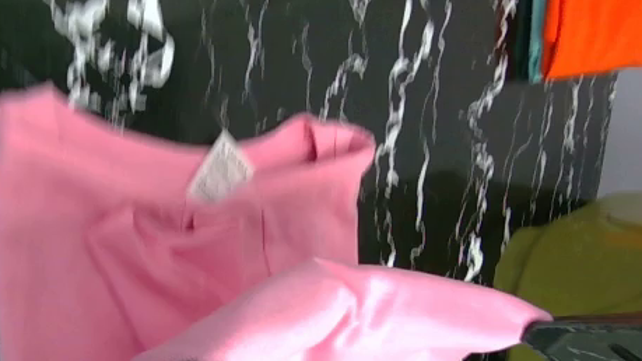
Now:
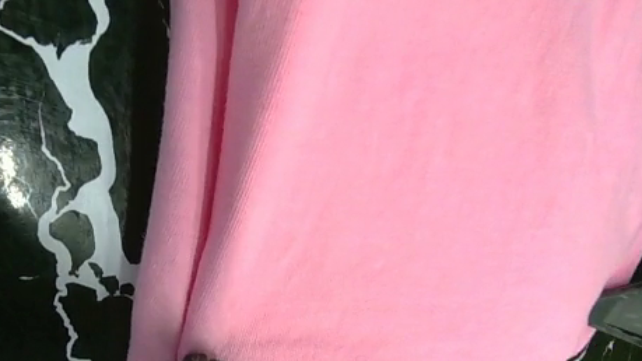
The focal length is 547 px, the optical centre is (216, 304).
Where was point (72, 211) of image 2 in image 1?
out of view
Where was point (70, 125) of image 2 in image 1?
out of view
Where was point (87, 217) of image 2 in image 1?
out of view
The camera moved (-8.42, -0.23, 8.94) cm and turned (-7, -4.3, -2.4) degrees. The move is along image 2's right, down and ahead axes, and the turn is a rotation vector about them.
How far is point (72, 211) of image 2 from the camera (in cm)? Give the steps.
Same point in image 1: out of view, so can't triangulate
Depth ≈ 12.6 cm
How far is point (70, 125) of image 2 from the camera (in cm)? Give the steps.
Same point in image 1: out of view, so can't triangulate
Depth ≈ 11.9 cm
